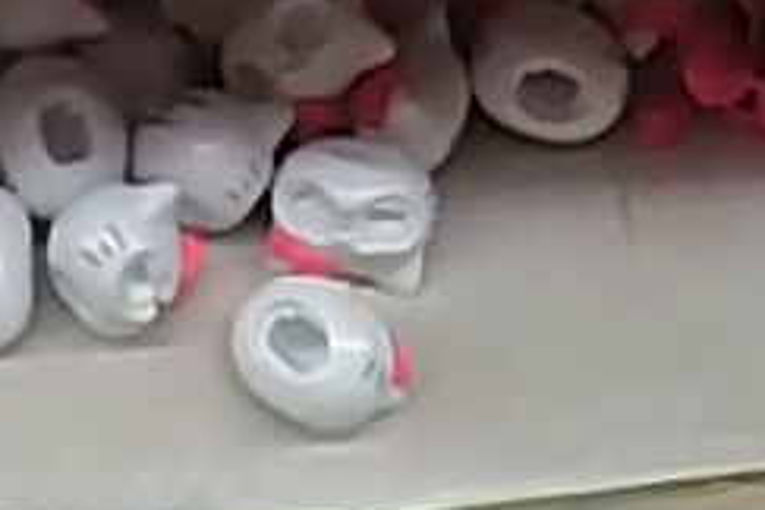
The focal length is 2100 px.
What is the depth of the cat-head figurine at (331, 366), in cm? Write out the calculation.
Edges: (230, 358), (408, 359)
Physical size ≈ 2.7 cm
Apparent size = √((408 - 230)² + (359 - 358)²) = 178 px
Depth = focal length × physical size / apparent size = 2100 × 2.7 / 178 = 31.9 cm
